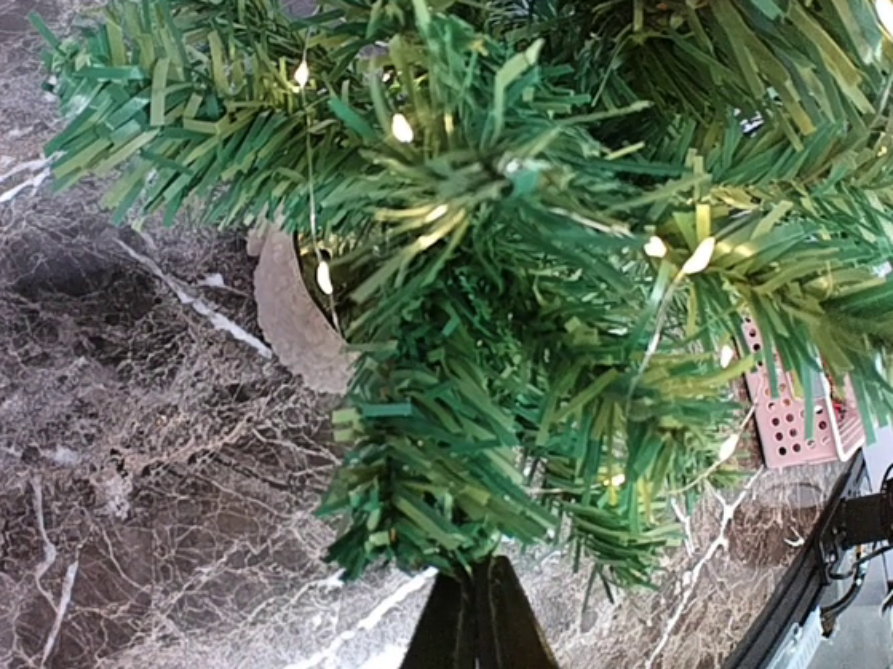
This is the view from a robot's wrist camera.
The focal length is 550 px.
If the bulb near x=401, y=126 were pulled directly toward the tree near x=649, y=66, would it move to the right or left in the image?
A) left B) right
B
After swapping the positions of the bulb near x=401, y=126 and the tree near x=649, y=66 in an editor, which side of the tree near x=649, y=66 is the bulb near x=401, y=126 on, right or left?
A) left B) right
B
